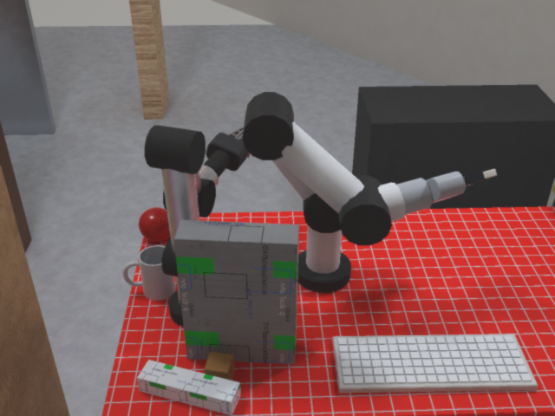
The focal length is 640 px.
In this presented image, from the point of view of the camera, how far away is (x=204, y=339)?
1.18m

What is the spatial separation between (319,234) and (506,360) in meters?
0.43

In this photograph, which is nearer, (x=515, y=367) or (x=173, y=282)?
(x=515, y=367)

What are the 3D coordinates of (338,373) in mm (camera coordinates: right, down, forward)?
(112, 303, 1164)

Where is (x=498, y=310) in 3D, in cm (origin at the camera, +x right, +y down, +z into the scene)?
(45.9, 21.4, 132.4)

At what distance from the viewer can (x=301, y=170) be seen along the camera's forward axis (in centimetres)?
118.9

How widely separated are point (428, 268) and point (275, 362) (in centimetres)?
44.8

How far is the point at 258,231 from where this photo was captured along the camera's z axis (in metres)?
1.07

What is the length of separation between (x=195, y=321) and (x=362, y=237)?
13.51 inches

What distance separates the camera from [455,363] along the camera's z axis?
1.18 meters

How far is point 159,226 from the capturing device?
147.3 centimetres

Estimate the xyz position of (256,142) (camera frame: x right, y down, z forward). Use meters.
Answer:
(-0.039, -0.121, 1.177)

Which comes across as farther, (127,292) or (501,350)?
(127,292)

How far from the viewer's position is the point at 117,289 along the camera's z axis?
2.68 meters

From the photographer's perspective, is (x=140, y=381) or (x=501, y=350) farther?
(x=501, y=350)

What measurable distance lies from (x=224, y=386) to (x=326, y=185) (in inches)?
15.91

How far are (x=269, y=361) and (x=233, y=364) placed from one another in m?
0.07

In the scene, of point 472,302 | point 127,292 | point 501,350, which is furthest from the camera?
point 127,292

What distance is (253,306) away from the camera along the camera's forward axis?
3.688 ft

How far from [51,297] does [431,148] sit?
1.64 meters

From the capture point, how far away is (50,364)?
1.88 metres

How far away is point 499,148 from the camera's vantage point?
7.630ft

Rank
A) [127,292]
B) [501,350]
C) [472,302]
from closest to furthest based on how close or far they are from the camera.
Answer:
1. [501,350]
2. [472,302]
3. [127,292]
